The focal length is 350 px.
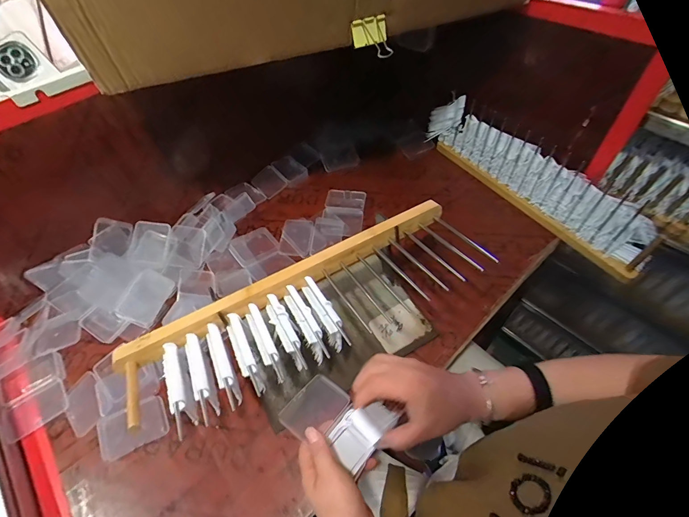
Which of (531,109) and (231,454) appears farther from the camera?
(531,109)

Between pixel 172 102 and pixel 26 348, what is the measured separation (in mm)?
586

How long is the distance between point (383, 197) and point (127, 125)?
497 millimetres

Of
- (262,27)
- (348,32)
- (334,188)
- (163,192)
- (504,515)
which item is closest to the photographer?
(504,515)

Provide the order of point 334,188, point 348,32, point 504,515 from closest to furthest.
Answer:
point 504,515, point 348,32, point 334,188

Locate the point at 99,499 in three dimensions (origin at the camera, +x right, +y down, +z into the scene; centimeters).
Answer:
(-33.2, 32.6, 46.8)

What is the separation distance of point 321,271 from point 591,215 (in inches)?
19.54

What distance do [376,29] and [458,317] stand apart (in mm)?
461

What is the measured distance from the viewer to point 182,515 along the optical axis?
1.485 feet

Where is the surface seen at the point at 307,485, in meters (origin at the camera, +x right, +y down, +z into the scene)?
(-0.041, 0.254, 0.388)

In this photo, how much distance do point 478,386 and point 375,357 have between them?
4.86 inches

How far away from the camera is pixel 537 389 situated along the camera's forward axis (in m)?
0.411

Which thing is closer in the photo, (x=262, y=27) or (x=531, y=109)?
(x=262, y=27)

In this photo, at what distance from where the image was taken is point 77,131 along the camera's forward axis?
54.0 cm

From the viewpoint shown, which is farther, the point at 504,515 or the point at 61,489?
the point at 61,489

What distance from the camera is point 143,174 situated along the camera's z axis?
2.107 ft

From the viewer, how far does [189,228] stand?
2.233 ft

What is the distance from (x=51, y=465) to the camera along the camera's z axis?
1.629 feet

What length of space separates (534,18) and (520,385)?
593 millimetres

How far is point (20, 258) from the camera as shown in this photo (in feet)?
1.956

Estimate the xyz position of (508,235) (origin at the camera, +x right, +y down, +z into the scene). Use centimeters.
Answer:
(31.9, -4.5, 67.1)

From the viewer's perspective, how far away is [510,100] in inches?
28.47

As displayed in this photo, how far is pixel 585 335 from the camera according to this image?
3.236 ft
